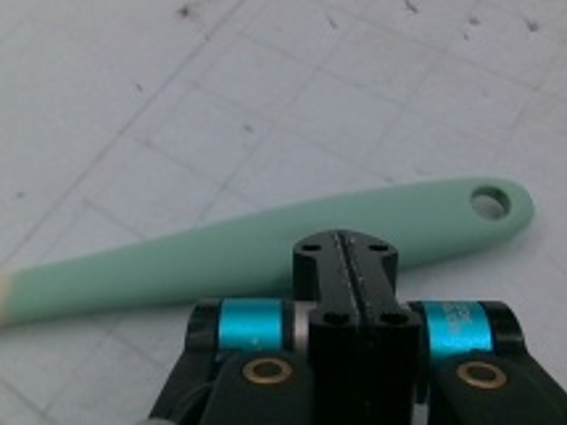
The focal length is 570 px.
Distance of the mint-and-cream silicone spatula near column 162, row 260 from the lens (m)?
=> 0.114
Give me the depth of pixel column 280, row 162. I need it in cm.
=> 13.3
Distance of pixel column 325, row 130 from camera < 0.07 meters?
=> No.
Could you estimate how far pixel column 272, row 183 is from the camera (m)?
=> 0.130
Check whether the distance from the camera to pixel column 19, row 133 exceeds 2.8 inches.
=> Yes.
